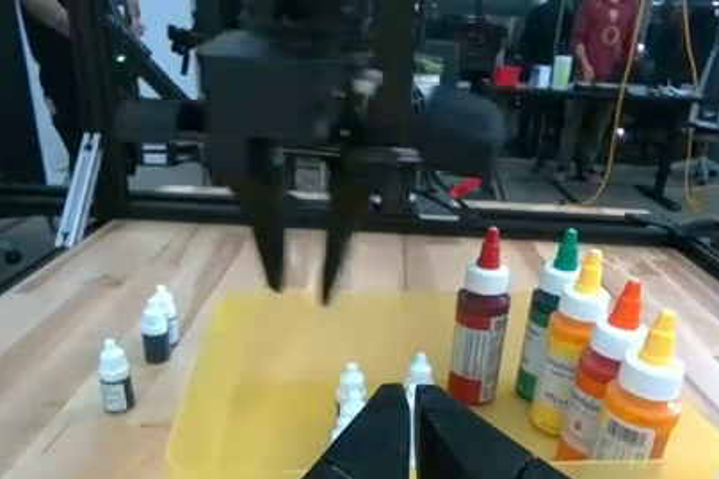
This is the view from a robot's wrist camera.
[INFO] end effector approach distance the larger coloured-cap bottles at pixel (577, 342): 21.6 cm
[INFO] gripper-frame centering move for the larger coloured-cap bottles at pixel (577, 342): right by 11.4 cm / down by 7.7 cm
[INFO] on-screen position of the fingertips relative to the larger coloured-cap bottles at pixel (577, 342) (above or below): below
